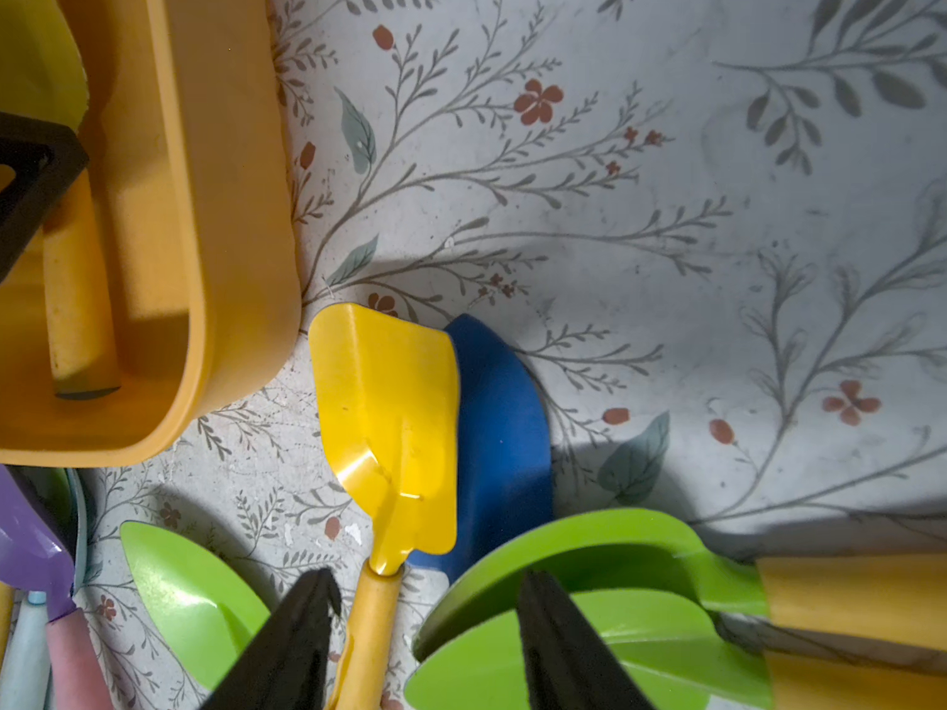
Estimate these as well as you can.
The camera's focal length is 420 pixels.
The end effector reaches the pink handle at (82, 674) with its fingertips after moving 20.3 centimetres to the left, 17.9 centimetres down and 7.8 centimetres forward.
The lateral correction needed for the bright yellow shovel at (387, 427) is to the left.
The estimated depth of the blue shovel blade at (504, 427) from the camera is 16.0 centimetres.
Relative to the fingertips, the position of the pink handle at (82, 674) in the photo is lower.
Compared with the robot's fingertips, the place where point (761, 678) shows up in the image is lower.
